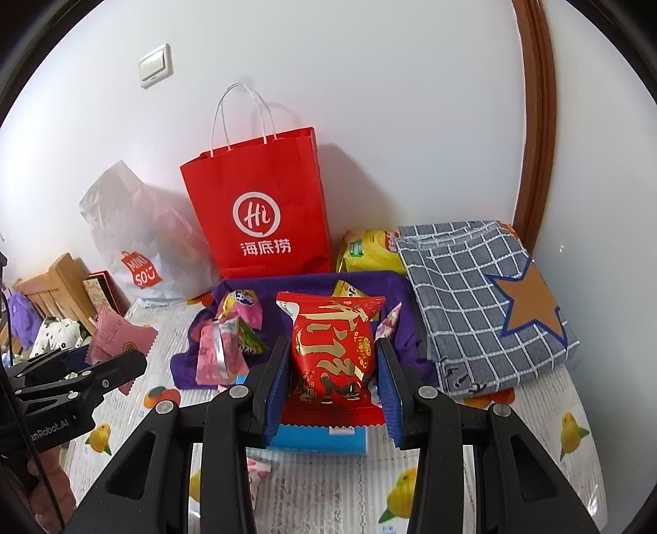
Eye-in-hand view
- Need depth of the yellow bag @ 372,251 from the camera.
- Close to 47.1 cm.
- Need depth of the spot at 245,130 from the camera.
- Close to 40.5 cm.
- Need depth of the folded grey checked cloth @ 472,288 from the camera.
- Close to 38.7 cm.
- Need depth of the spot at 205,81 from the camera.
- Close to 32.9 cm.
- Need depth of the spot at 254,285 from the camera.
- Close to 45.7 cm.
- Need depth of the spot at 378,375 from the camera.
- Close to 10.0 cm.
